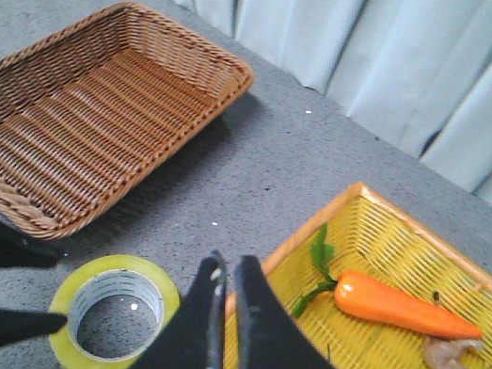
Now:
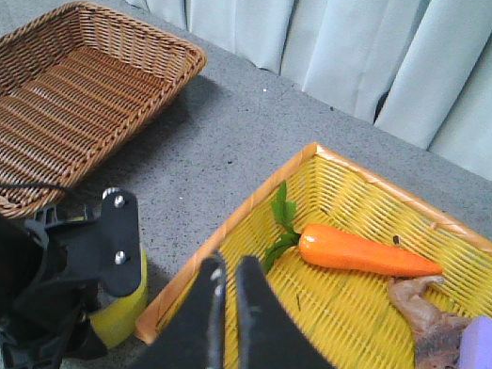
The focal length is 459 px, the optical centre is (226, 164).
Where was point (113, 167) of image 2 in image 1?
[149, 183]
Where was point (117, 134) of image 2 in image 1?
[159, 154]
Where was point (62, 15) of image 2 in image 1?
[110, 16]
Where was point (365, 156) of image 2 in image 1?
[408, 195]
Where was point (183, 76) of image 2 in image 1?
[229, 96]
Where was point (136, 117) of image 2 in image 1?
[180, 137]
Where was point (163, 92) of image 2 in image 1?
[207, 112]
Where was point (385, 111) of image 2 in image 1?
[434, 149]
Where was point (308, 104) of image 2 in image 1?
[352, 130]
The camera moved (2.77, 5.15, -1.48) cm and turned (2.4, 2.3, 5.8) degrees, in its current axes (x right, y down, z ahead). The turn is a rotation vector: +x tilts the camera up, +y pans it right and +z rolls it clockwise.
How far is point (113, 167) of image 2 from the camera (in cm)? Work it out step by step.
Match in image 1: (149, 183)
Lens distortion: small
Corrected for the turn = (149, 183) rotated by (-2.4, -2.3, -5.8) degrees = (133, 211)
Parallax in y = 211 - 167 = 44 px
Pixels from centre = 211 - 164 = 47 px
Depth = (focal length × move down - pixels from centre × move ahead) / parallax = (459 × 5.15 - 47 × (-1.48)) / 44 = (2363.85 - (-69.56)) / 44 = 2433.41 / 44 = 55.3 cm
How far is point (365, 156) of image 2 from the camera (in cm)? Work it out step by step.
Match in image 1: (408, 195)
Lens distortion: small
Corrected for the turn = (408, 195) rotated by (-2.4, -2.3, -5.8) degrees = (391, 196)
Parallax in y = 196 - 156 = 40 px
Pixels from centre = 196 - 164 = 32 px
Depth = (focal length × move down - pixels from centre × move ahead) / parallax = (459 × 5.15 - 32 × (-1.48)) / 40 = (2363.85 - (-47.36)) / 40 = 2411.21 / 40 = 60.3 cm
